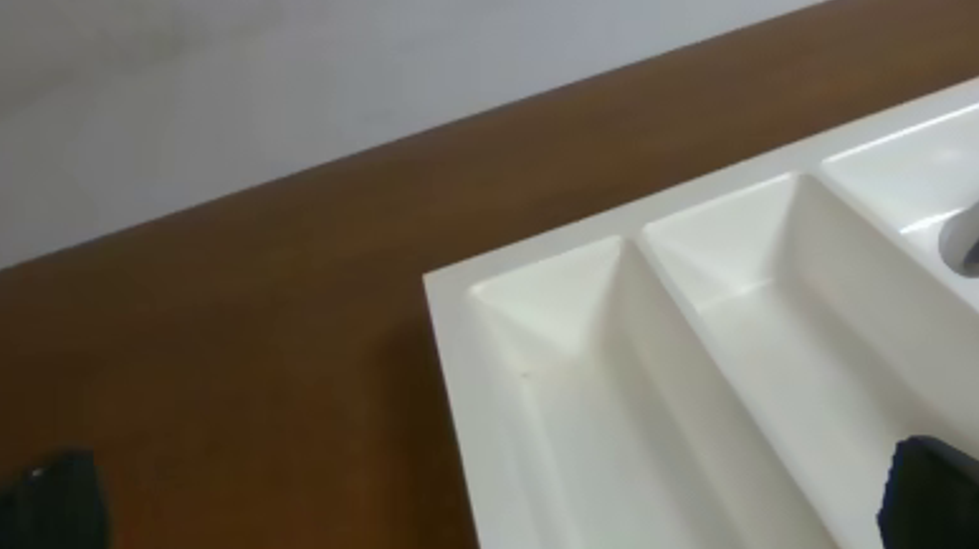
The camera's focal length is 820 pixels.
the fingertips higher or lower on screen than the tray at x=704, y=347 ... lower
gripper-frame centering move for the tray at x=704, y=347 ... right: 2.9 inches, down: 4.3 inches
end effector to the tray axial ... 6.8 inches
